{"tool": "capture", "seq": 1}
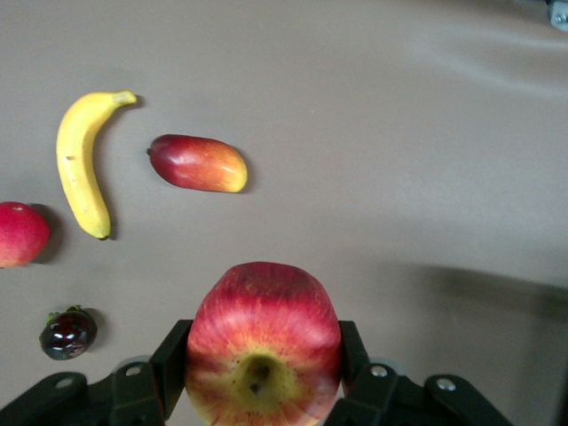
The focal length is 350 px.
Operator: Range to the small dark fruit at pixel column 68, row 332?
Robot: About 425 millimeters.
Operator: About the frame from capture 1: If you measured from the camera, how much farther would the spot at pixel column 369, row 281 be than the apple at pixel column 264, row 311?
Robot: About 339 millimeters.
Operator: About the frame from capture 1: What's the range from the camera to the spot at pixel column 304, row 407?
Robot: About 130 millimeters.
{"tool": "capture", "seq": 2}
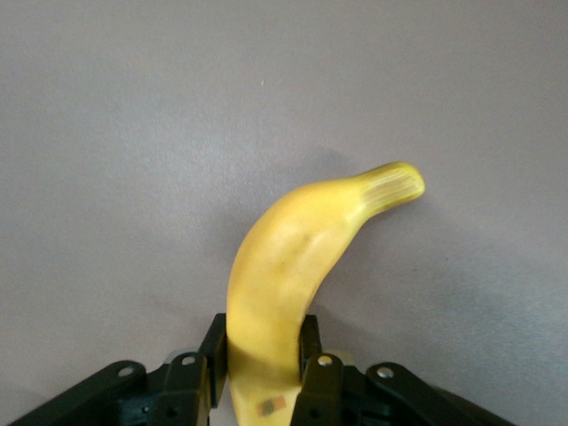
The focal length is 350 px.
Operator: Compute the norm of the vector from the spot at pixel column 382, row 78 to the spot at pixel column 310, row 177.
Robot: About 64 millimeters.
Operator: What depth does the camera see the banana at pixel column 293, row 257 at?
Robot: About 135 millimeters.
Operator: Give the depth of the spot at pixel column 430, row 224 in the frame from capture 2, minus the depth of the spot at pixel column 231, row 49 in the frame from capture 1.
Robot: -268 millimeters.
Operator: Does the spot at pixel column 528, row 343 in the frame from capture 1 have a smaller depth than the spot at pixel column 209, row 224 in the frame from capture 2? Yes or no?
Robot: No.
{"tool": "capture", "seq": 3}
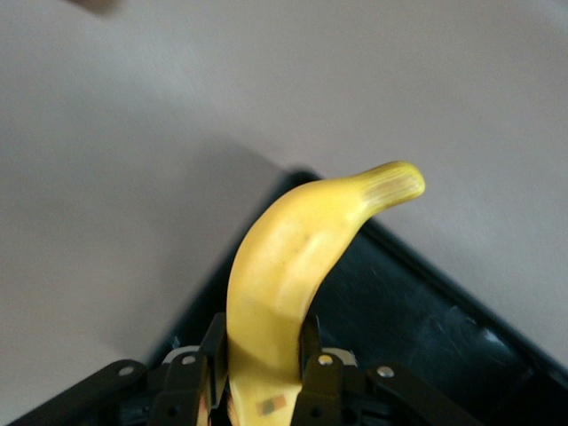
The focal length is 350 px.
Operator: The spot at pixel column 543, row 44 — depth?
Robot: About 295 millimeters.
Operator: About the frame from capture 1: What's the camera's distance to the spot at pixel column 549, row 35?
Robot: About 448 millimeters.
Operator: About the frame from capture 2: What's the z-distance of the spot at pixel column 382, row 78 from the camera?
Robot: About 179 millimeters.
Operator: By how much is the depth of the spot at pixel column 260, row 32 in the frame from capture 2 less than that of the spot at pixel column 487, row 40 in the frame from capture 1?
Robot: 262 millimeters.
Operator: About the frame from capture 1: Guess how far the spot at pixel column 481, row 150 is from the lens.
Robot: About 458 millimeters.
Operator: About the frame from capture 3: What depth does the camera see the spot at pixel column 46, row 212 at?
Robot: About 337 millimeters.
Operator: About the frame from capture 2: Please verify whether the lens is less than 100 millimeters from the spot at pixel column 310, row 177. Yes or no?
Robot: No.
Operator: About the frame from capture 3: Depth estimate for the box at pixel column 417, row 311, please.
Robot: About 331 millimeters.
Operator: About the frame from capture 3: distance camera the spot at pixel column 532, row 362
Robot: About 333 millimeters.
